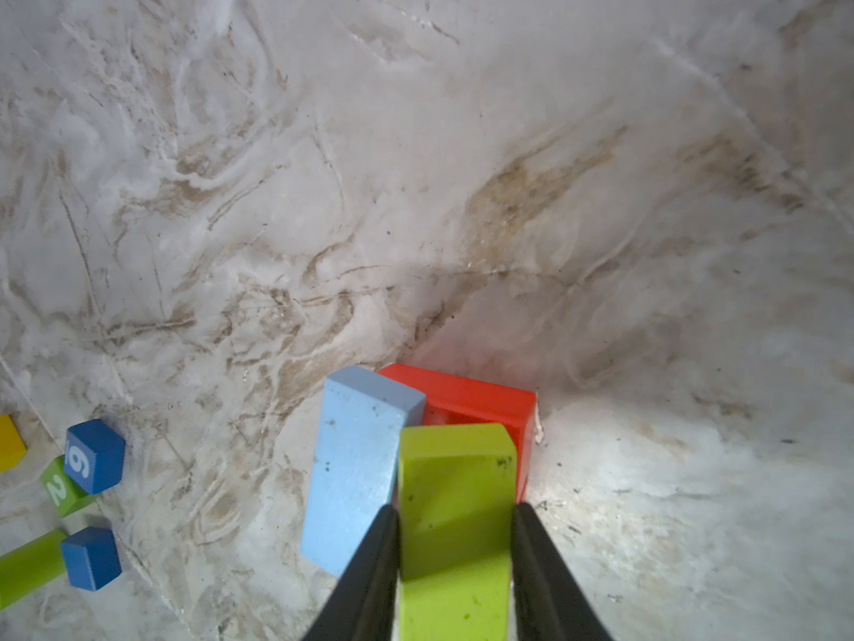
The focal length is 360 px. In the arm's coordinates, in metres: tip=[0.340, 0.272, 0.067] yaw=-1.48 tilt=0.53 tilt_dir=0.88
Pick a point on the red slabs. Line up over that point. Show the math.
Red slabs: pixel (478, 399)
Where the gripper would land: (452, 523)
Offset right in the picture ≈ -0.002 m
Offset up in the picture ≈ 0.022 m
Picture right, in the arm's axes = (cos(yaw), sin(yaw)) = (cos(-1.48), sin(-1.48)) = (0.091, -0.996)
Picture up, in the arm's axes = (-sin(yaw), cos(yaw)) = (0.996, 0.091)
Move = offset right × picture right + offset up × picture up = -0.002 × (0.091, -0.996) + 0.022 × (0.996, 0.091) = (0.022, 0.004) m
Goal = tip + move = (0.340, 0.272) + (0.022, 0.004) = (0.362, 0.276) m
Distance to move = √(0.022² + 0.004²) = 0.022 m
Lined up before moving (within 0.02 m)? 0.022 ≥ 0.02, so no
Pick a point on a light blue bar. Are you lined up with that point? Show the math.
Light blue bar: pixel (359, 466)
Where the gripper would land: (452, 523)
Offset right in the picture ≈ -0.030 m
Offset up in the picture ≈ 0.008 m
Picture right, in the arm's axes = (cos(yaw), sin(yaw)) = (cos(-1.48), sin(-1.48)) = (0.091, -0.996)
Picture up, in the arm's axes = (-sin(yaw), cos(yaw)) = (0.996, 0.091)
Move = offset right × picture right + offset up × picture up = -0.030 × (0.091, -0.996) + 0.008 × (0.996, 0.091) = (0.005, 0.031) m
Goal = tip + move = (0.340, 0.272) + (0.005, 0.031) = (0.345, 0.303) m
Distance to move = √(0.005² + 0.031²) = 0.031 m
Lined up (within 0.02 m)? 0.031 ≥ 0.02, so no
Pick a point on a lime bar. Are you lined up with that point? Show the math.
Lime bar: pixel (453, 493)
Where the gripper would land: (452, 523)
Offset right in the picture ≈ 0.004 m
Offset up in the picture ≈ 0.013 m
Picture right, in the arm's axes = (cos(yaw), sin(yaw)) = (cos(-1.48), sin(-1.48)) = (0.091, -0.996)
Picture up, in the arm's axes = (-sin(yaw), cos(yaw)) = (0.996, 0.091)
Move = offset right × picture right + offset up × picture up = 0.004 × (0.091, -0.996) + 0.013 × (0.996, 0.091) = (0.013, -0.003) m
Goal = tip + move = (0.340, 0.272) + (0.013, -0.003) = (0.353, 0.269) m
Distance to move = √(0.013² + (-0.003)²) = 0.013 m
Lined up (within 0.02 m)? 0.013 < 0.02, so yes
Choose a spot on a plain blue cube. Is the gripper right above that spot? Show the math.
Plain blue cube: pixel (92, 557)
Where the gripper would land: (452, 523)
Offset right in the picture ≈ -0.266 m
Offset up in the picture ≈ -0.109 m
Picture right, in the arm's axes = (cos(yaw), sin(yaw)) = (cos(-1.48), sin(-1.48)) = (0.091, -0.996)
Picture up, in the arm's axes = (-sin(yaw), cos(yaw)) = (0.996, 0.091)
Move = offset right × picture right + offset up × picture up = -0.266 × (0.091, -0.996) + (-0.109) × (0.996, 0.091) = (-0.133, 0.255) m
Goal = tip + move = (0.340, 0.272) + (-0.133, 0.255) = (0.207, 0.527) m
Distance to move = √((-0.133)² + 0.255²) = 0.288 m
Lined up (within 0.02 m)? 0.288 ≥ 0.02, so no
